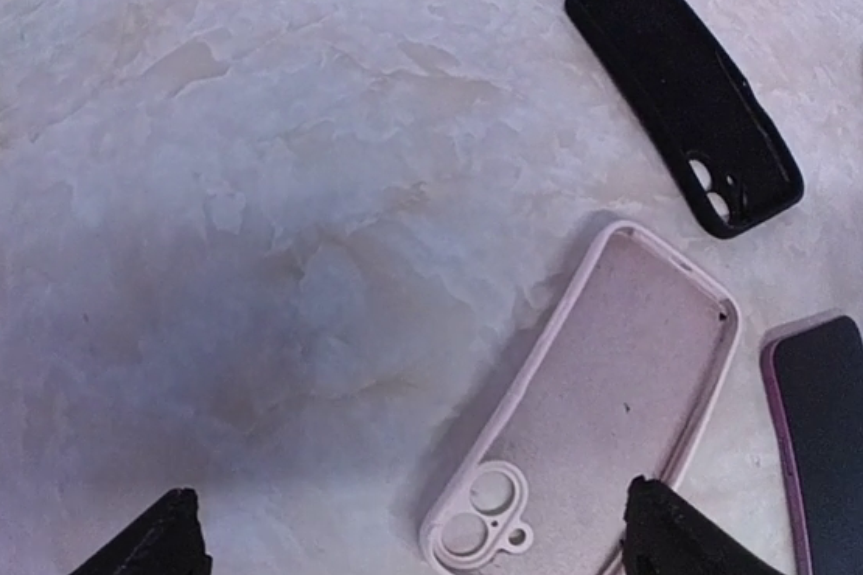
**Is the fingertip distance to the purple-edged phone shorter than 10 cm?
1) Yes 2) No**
2

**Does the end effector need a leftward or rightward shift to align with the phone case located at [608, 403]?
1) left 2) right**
2

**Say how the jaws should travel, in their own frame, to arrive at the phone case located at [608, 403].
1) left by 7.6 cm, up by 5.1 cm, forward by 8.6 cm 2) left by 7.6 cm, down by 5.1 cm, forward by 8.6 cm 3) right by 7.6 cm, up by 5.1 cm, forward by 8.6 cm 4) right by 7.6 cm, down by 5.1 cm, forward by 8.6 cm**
4

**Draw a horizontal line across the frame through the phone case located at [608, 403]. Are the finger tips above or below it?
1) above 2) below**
2

